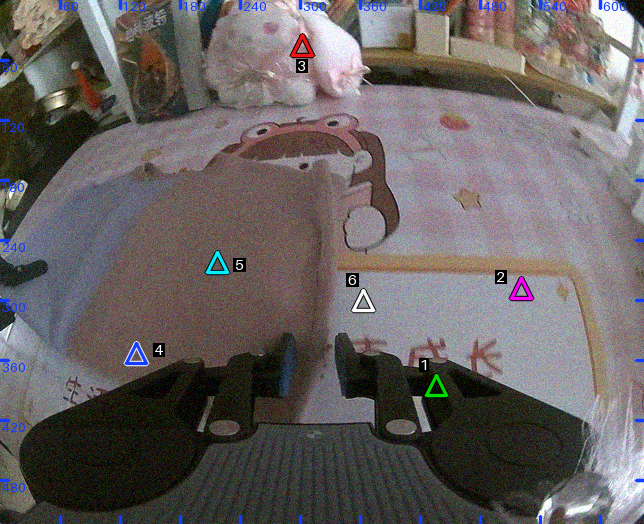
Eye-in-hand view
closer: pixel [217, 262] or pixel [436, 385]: pixel [436, 385]
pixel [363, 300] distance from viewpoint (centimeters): 19.3
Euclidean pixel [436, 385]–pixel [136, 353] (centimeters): 17.2
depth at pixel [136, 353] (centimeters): 16.3
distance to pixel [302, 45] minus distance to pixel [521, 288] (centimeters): 11.8
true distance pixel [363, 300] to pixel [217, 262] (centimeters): 9.8
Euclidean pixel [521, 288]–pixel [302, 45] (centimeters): 34.8
